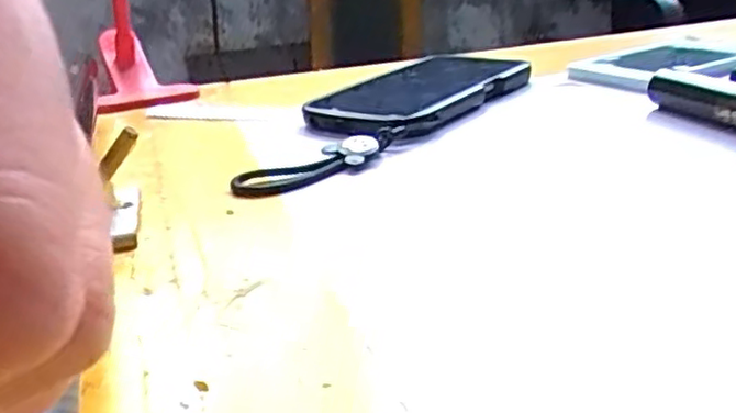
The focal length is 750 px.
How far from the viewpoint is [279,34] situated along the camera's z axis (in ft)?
4.923

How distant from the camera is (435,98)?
16.49 inches

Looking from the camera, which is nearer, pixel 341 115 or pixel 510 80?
pixel 341 115

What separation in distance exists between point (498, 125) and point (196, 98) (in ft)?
0.679

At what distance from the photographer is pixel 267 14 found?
1.439m

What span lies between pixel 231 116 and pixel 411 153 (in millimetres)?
140

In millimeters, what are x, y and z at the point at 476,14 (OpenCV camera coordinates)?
(222, -393, 1546)

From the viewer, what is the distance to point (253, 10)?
4.795 ft

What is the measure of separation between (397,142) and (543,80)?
169mm

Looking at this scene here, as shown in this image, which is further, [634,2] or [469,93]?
[634,2]

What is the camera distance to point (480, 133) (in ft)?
1.484

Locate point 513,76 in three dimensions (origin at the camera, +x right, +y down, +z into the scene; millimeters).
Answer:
(94, -84, 489)

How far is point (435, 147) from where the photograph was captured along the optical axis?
410 mm

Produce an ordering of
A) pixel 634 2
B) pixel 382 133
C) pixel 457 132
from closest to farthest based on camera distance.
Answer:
pixel 382 133 < pixel 457 132 < pixel 634 2

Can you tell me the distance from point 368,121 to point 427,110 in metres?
0.034

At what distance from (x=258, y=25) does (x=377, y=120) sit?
1092 mm

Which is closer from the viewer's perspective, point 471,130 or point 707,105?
point 707,105

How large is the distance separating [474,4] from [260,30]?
42.7cm

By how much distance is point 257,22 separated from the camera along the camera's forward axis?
4.740ft

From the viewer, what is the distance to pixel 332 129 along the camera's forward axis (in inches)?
16.52

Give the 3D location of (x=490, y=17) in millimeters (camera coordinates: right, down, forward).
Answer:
(253, -392, 1559)

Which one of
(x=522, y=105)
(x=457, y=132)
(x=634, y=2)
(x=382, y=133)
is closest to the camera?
(x=382, y=133)

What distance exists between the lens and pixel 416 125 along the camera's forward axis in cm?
39.9
